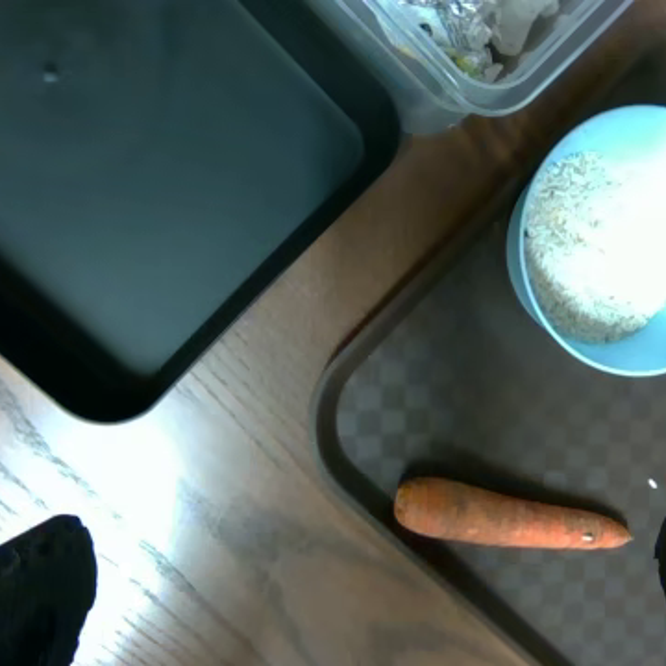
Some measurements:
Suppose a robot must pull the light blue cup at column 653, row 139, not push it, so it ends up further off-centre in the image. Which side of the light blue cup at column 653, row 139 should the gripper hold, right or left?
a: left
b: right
b: right
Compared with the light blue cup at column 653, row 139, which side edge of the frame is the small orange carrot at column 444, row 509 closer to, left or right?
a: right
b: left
b: left
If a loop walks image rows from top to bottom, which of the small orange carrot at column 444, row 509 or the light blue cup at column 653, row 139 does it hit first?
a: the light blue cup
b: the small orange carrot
a: the light blue cup
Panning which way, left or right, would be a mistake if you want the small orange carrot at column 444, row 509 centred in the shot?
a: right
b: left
b: left
